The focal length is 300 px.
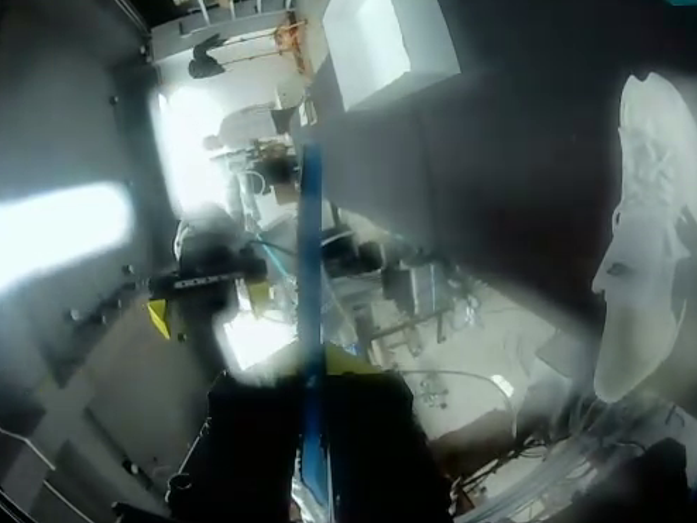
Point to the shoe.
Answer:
(652, 247)

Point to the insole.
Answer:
(308, 247)

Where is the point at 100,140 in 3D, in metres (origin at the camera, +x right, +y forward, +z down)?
(-3.179, 2.619, -1.521)

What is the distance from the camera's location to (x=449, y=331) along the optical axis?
7.666ft

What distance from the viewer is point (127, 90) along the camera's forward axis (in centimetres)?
309.8

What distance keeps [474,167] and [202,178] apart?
4477mm

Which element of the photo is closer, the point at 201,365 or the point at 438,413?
the point at 438,413

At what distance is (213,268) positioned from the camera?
0.321 m

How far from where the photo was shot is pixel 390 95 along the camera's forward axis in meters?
0.561

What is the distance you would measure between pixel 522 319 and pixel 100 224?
4236 millimetres

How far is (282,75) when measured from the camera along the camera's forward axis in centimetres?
399.8

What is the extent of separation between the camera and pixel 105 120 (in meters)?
2.649

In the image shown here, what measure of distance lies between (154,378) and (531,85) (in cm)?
451.6

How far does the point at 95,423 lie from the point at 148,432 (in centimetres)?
96.6

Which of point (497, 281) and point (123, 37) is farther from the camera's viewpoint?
point (123, 37)

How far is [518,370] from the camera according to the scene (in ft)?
5.041

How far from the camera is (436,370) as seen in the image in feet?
9.038

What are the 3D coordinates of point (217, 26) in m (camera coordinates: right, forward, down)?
(-2.028, 3.363, -3.818)

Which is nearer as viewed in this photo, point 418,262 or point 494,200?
point 494,200

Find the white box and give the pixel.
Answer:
(394,19)
